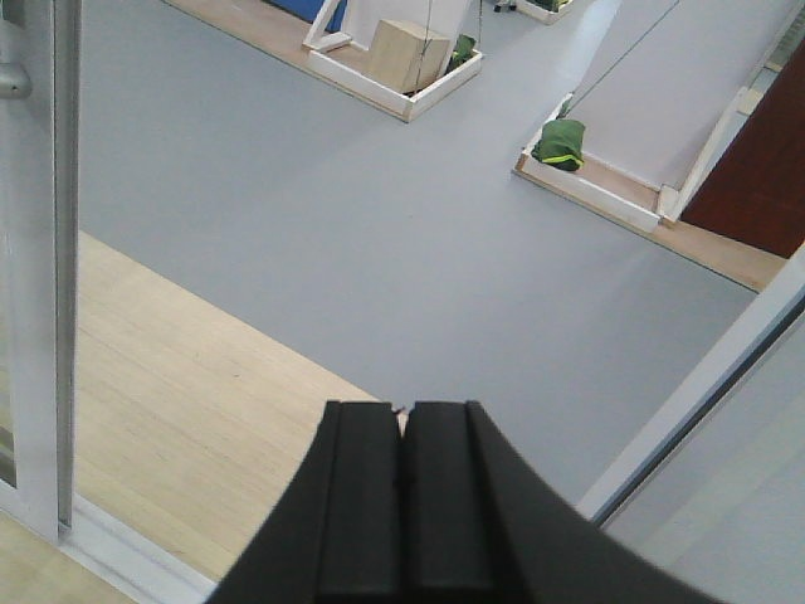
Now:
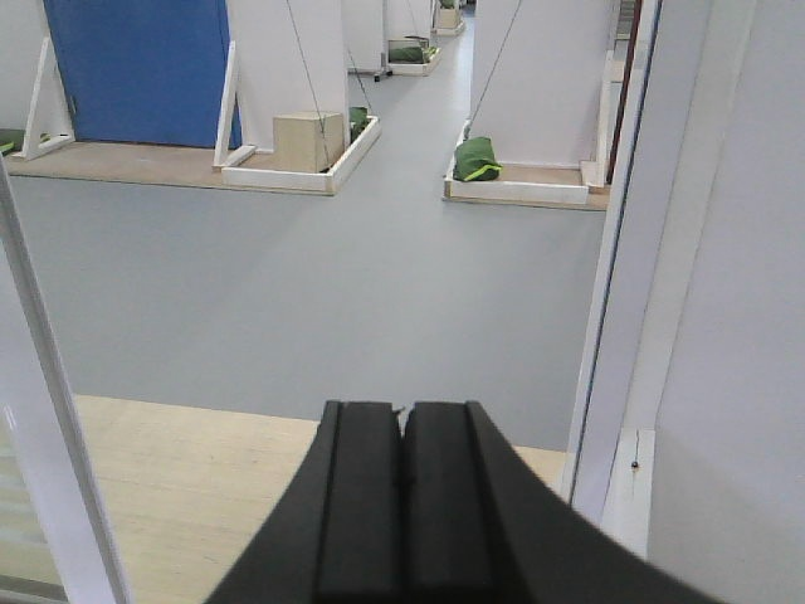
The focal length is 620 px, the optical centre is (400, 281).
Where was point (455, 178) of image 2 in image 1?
[534, 154]
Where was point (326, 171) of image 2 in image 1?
[410, 95]
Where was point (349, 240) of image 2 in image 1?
[405, 178]
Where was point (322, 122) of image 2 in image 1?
[426, 44]
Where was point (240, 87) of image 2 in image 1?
out of view
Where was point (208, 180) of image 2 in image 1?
[292, 56]
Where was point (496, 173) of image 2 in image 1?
[576, 166]
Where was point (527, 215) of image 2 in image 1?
[588, 222]
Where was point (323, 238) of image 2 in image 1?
[382, 166]
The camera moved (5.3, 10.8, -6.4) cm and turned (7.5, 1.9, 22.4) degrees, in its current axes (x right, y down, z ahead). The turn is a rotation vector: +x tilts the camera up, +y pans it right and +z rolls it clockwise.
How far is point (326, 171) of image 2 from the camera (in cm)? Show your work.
In image 1: (410, 95)
Lens distortion: small
With the camera's turn undone = (410, 95) rotated by (-7.5, -1.9, -22.4) degrees = (336, 192)
Parallax in y = 192 - 171 = 21 px
Pixels from centre = 192 - 281 = -89 px
Depth = (focal length * move down - pixels from centre * move ahead) / parallax = (620 * 10.8 - (-89) * (-6.4)) / 21 = (6696 - 569.6) / 21 = 6126.4 / 21 = 291.7 cm
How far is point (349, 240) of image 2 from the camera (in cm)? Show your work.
In image 1: (405, 178)
Lens distortion: small
With the camera's turn undone = (405, 178) rotated by (-7.5, -1.9, -22.4) degrees = (361, 268)
Parallax in y = 268 - 240 = 28 px
Pixels from centre = 268 - 281 = -13 px
Depth = (focal length * move down - pixels from centre * move ahead) / parallax = (620 * 10.8 - (-13) * (-6.4)) / 28 = (6696 - 83.2) / 28 = 6612.8 / 28 = 236.2 cm
